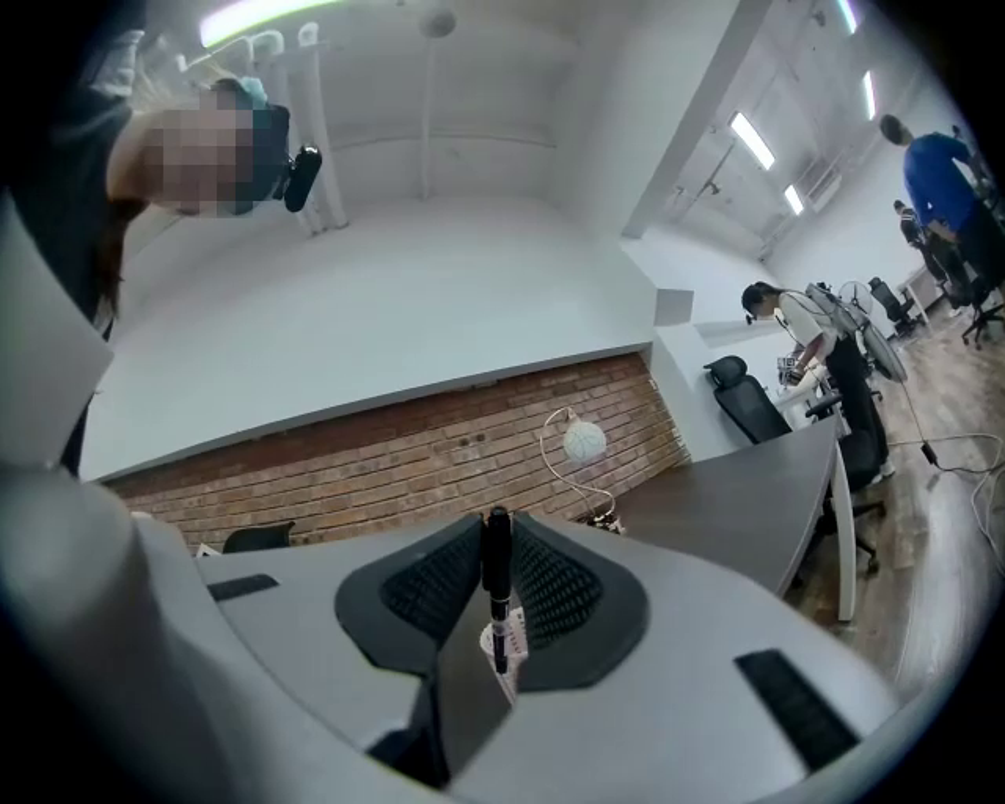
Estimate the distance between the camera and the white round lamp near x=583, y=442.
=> 69.1 centimetres
